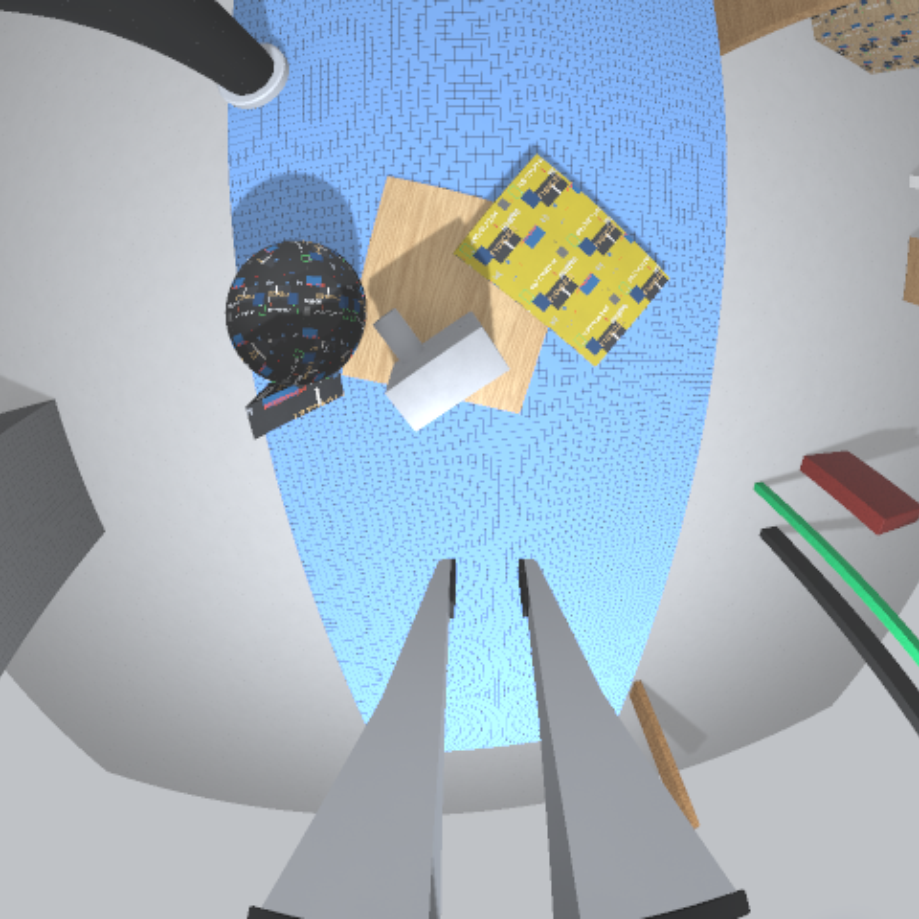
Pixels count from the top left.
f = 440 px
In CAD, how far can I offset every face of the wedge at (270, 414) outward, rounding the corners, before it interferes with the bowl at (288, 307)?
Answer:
0.9 cm
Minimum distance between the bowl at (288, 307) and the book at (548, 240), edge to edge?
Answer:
11.4 cm
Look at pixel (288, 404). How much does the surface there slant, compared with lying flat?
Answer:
52°
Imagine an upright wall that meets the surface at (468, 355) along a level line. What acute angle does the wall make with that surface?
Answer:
90°
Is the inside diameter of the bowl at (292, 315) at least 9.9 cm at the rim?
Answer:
yep
